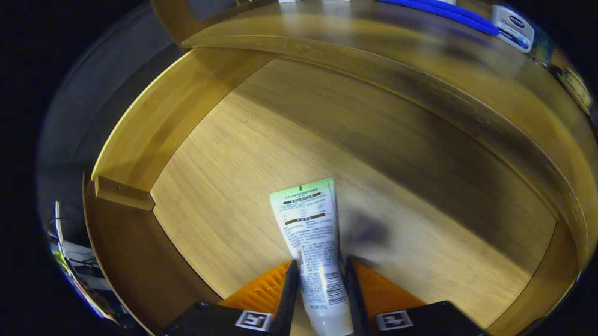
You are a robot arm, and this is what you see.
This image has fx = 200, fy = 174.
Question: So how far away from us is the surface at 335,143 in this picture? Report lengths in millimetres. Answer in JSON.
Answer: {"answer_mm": 172}

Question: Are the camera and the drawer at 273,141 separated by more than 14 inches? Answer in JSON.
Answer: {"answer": false}

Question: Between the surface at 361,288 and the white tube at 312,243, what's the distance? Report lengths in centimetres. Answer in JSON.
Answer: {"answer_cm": 5.2}

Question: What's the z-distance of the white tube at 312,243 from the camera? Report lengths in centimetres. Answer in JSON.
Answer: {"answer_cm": 12.8}

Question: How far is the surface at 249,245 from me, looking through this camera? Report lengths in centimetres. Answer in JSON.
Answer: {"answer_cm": 15.5}

